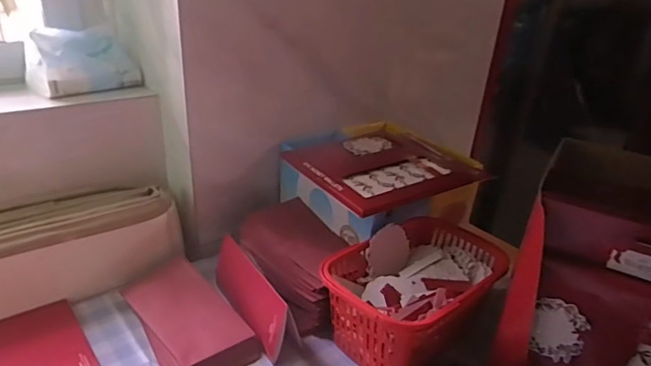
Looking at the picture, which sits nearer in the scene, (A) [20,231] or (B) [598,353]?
(B) [598,353]

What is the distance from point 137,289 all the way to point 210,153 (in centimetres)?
21.3

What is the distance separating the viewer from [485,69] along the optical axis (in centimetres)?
121.8

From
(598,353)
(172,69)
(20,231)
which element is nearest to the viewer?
(598,353)

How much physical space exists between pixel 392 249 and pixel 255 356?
21.5cm

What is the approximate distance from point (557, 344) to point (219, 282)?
1.417ft

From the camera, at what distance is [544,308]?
0.466m

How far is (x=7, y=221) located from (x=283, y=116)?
0.399 metres

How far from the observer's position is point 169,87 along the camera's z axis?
0.689 m

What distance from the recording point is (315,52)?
2.516ft

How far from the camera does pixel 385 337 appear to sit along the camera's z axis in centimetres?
50.5

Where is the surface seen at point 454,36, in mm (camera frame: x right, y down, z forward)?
(312, -349, 1199)

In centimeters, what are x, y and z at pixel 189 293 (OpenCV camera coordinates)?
(-17.4, 14.2, 62.4)

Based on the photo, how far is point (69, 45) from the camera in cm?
69.0

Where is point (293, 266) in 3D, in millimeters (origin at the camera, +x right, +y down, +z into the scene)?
(-41, 109, 631)

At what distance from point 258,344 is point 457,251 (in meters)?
0.283

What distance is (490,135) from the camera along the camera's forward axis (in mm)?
1551

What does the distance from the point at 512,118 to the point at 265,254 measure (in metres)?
1.078

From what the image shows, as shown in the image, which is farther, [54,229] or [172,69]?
[172,69]

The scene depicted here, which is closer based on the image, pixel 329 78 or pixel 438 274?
pixel 438 274

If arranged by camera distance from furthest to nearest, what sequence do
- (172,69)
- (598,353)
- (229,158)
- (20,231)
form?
(229,158), (172,69), (20,231), (598,353)

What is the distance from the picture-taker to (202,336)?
56.3 cm

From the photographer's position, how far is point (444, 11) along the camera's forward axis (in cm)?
118.3
